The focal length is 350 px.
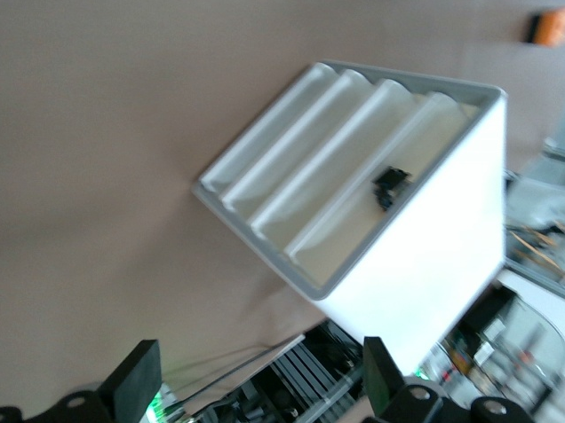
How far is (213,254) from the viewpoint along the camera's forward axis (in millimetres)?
572

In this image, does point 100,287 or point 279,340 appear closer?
point 100,287

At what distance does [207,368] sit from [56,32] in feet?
1.974

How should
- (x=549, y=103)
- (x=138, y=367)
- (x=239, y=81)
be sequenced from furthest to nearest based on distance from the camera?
(x=549, y=103), (x=239, y=81), (x=138, y=367)

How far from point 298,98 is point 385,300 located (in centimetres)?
32.0

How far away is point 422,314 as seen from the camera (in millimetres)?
439

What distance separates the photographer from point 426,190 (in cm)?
31.6

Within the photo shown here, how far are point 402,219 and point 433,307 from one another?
20.6 centimetres

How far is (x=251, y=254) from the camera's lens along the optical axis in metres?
0.622

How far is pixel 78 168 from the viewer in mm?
402

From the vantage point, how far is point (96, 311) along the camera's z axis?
490mm

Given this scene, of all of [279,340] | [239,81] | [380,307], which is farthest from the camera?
[279,340]

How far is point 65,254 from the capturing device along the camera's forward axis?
1.423ft

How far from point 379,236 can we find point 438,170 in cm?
8.5

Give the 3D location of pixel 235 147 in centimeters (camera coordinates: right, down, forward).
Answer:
(-6.7, -9.2, 49.8)

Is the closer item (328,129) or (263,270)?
(328,129)

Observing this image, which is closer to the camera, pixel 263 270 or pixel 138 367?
pixel 138 367

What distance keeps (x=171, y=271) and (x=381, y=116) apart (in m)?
0.381

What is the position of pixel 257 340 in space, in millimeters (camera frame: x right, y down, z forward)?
(-54, 278, 738)

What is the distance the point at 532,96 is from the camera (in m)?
1.034

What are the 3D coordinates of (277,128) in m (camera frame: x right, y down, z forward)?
(-0.007, -0.125, 0.518)

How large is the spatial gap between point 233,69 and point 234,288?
376 millimetres

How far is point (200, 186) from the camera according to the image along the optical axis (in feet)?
1.621
